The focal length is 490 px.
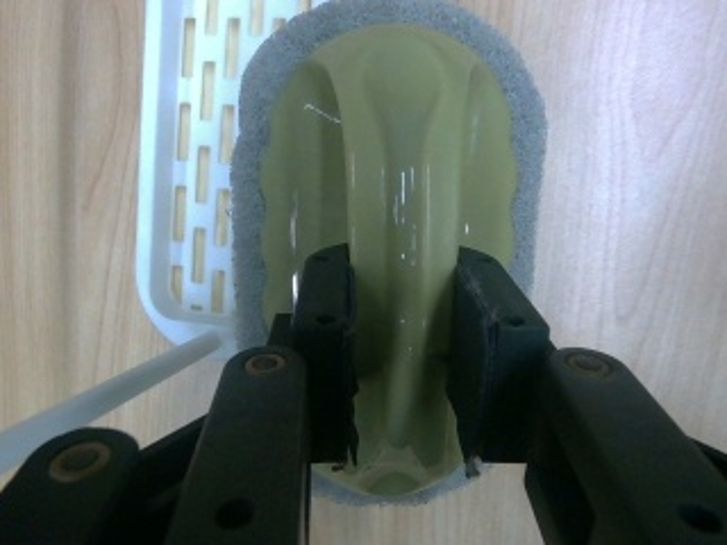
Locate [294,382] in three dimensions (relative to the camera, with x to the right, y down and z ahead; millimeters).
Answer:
(-10, 15, 69)

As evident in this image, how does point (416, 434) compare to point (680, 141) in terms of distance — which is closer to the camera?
point (416, 434)

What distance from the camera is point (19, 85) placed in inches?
8.23

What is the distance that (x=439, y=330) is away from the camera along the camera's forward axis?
0.318ft

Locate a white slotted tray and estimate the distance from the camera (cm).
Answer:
(182,171), 19.3 cm

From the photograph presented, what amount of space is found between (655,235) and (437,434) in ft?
0.429

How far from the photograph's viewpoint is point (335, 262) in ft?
0.320

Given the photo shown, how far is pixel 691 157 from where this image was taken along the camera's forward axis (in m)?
0.176

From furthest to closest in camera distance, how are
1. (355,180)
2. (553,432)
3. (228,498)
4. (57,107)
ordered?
1. (57,107)
2. (355,180)
3. (553,432)
4. (228,498)

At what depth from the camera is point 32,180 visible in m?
0.214

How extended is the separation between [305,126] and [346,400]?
0.061 meters

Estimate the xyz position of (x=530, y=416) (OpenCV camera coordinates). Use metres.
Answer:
(0.027, 0.023, 0.079)

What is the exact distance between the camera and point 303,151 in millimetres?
110

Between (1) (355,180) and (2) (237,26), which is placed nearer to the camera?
(1) (355,180)

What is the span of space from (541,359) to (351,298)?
0.033 meters

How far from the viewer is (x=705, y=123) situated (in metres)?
0.174

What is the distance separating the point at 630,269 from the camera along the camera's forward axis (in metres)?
0.184

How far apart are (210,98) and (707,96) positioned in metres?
0.181
